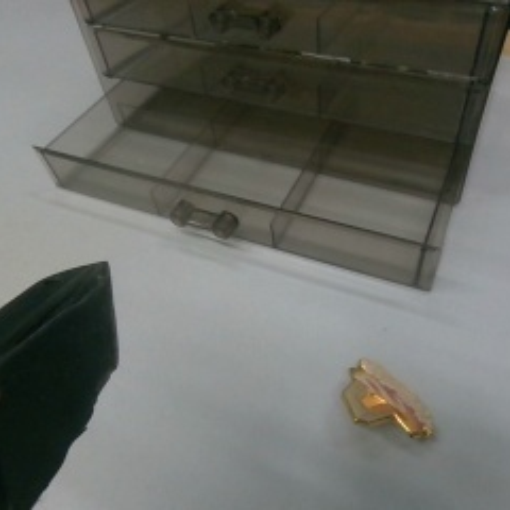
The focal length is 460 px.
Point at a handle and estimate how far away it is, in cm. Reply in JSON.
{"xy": [188, 217], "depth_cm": 23.4}
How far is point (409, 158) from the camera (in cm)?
26.3
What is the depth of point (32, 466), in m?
0.063
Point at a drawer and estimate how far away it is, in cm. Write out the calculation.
Position in the image: (321, 188)
Edge pixels: (62, 134), (446, 217)
Apparent size = sqrt((446 - 62)**2 + (217 - 134)**2) = 393 px
Physical size ~ 22.5 cm
Distance from the camera = focal length * physical size / apparent size = 460 * 22.5 / 393 = 26.3 cm
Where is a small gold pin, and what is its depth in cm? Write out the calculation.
Position in the image: (381, 402)
Edge pixels: (354, 381), (422, 439)
Apparent size = sqrt((422 - 354)**2 + (439 - 381)**2) = 89 px
Physical size ~ 3.1 cm
Distance from the camera = focal length * physical size / apparent size = 460 * 3.1 / 89 = 16.0 cm
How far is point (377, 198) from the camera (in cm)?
25.7
